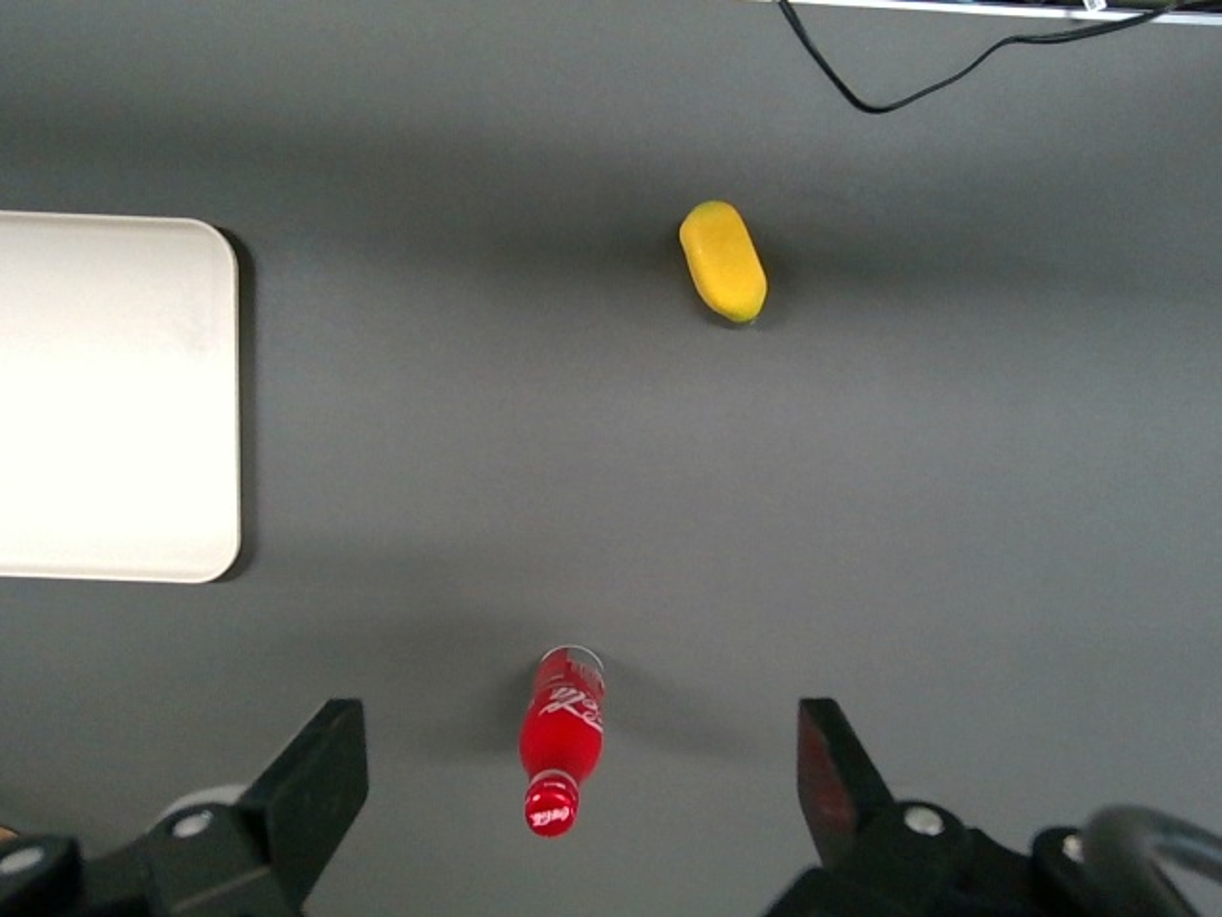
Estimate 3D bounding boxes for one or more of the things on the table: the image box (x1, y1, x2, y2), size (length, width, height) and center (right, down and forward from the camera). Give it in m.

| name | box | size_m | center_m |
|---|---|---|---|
| red bottle | [519, 646, 605, 837] | [0.048, 0.047, 0.180] | [-0.031, 0.170, 0.479] |

